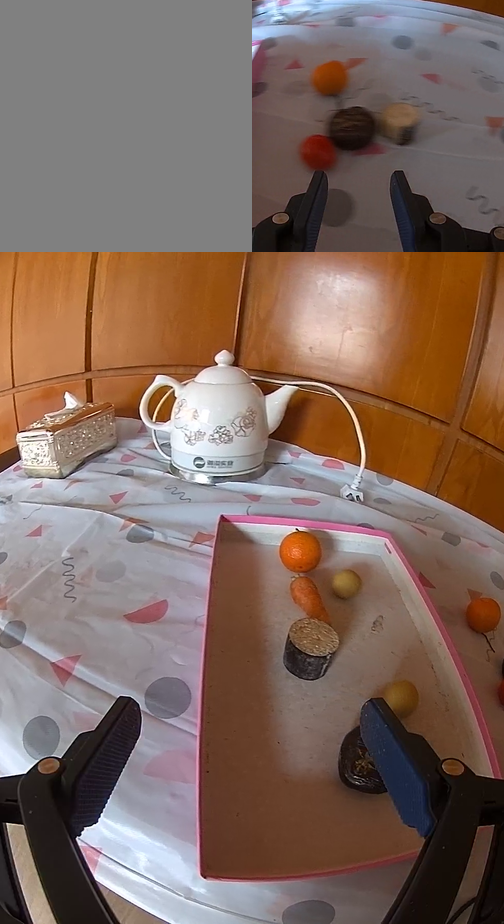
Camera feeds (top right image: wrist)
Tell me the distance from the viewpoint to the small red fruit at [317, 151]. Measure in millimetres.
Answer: That's 171 mm.
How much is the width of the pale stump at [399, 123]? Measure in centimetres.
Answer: Maybe 3.4 cm.
